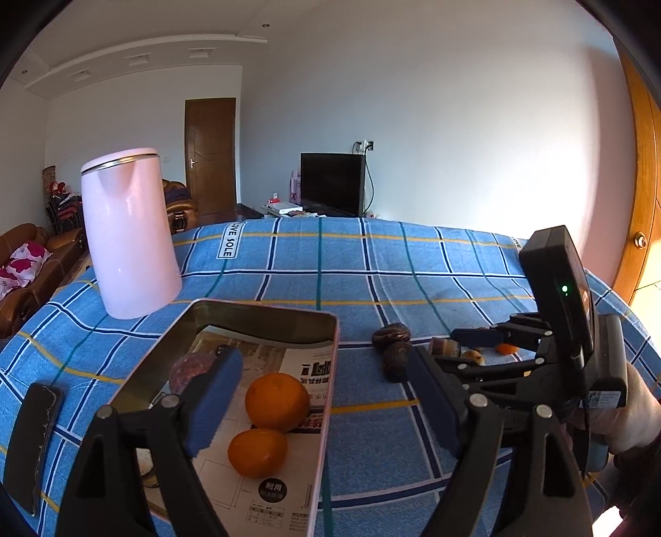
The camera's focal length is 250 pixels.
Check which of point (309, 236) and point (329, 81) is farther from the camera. point (329, 81)
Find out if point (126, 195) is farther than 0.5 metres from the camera No.
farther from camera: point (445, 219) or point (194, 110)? point (194, 110)
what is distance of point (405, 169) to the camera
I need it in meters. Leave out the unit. 1.43
